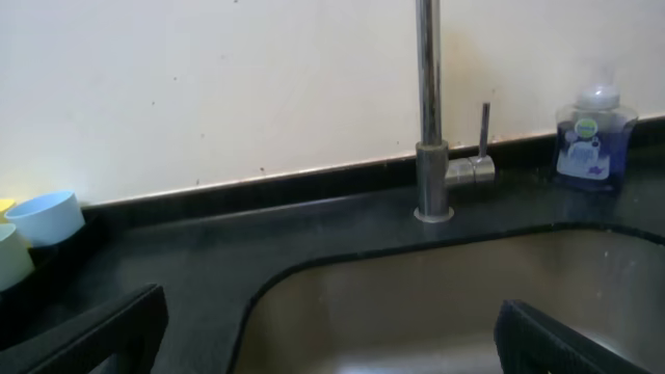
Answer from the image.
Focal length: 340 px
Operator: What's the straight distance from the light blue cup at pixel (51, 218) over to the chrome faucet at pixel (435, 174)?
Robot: 0.494m
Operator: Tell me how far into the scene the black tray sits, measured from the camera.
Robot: 0.422m
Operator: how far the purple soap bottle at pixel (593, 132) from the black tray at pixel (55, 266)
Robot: 0.674m
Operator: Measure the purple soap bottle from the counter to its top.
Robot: 0.113m
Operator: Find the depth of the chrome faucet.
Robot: 0.393m
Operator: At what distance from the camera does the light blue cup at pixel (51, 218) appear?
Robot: 0.443m
